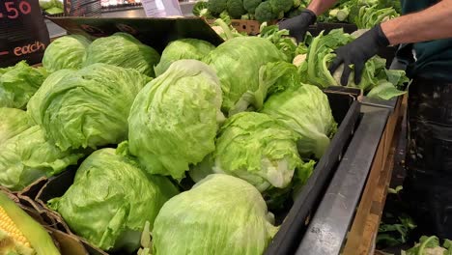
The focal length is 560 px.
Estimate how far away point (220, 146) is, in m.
0.876
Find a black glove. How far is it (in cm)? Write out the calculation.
Pixel: (358, 53)
Edge pixels: (331, 73), (381, 31)
Size in the image = sqrt((381 - 331)**2 + (73 - 31)**2) = 65 px
Actual size ~ 15.0 cm
Distance from the camera = focal length * actual size / size in the image = 560 * 15.0 / 65 = 129.2 cm
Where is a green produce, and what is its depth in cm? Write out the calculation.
Pixel: (112, 200)
Edge pixels: (52, 209), (175, 187)
Size in the image = sqrt((175 - 52)**2 + (209 - 187)**2) = 125 px
Actual size ~ 18.7 cm
Distance from the camera = focal length * actual size / size in the image = 560 * 18.7 / 125 = 83.8 cm
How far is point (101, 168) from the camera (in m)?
0.857
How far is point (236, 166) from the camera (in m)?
0.851
